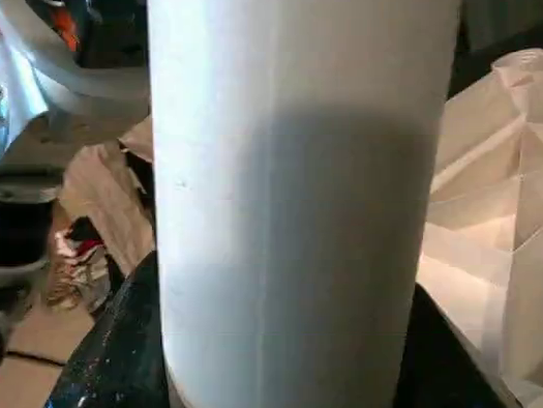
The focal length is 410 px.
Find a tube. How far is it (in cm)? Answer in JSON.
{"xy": [298, 244], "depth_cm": 5.3}
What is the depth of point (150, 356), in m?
0.067
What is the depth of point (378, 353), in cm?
6.2
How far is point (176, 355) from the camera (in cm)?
6.7
